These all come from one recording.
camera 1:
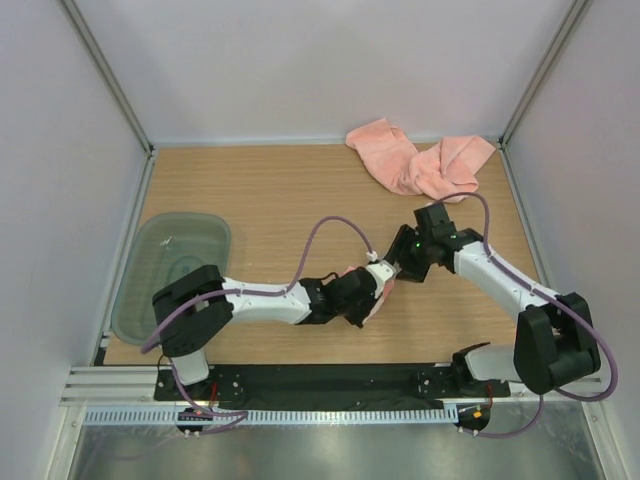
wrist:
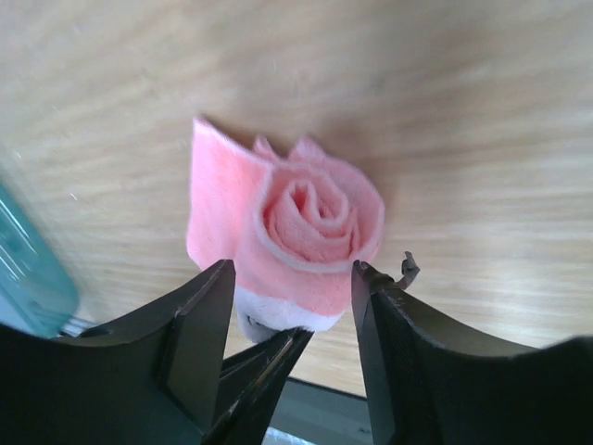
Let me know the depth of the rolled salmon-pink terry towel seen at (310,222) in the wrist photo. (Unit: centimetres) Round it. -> 18
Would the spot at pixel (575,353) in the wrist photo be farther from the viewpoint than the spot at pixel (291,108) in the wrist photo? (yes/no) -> No.
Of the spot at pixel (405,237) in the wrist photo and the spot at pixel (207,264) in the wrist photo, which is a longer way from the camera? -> spot at pixel (207,264) in the wrist photo
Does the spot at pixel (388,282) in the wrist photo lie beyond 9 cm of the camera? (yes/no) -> Yes.
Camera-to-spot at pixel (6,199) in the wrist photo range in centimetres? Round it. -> 44
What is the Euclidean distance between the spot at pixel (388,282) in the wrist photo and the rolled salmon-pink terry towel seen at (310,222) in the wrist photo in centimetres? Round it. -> 7
